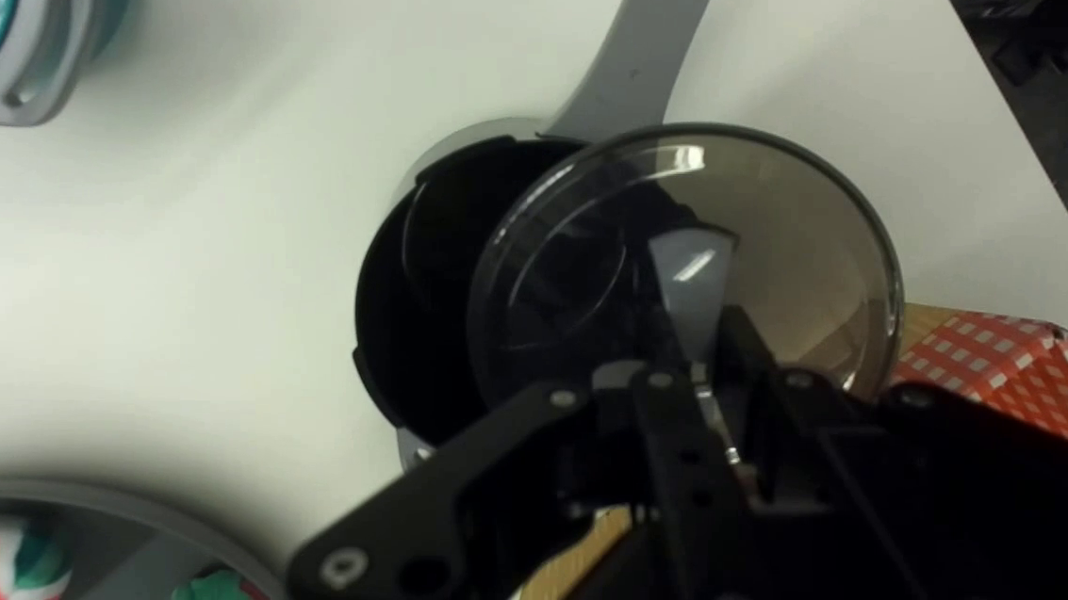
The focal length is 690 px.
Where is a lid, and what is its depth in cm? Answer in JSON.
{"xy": [693, 219], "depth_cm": 17.3}
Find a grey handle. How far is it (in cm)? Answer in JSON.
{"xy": [617, 102], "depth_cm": 21.0}
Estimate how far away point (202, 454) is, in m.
0.305
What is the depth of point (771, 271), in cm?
17.7
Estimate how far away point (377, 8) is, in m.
0.261
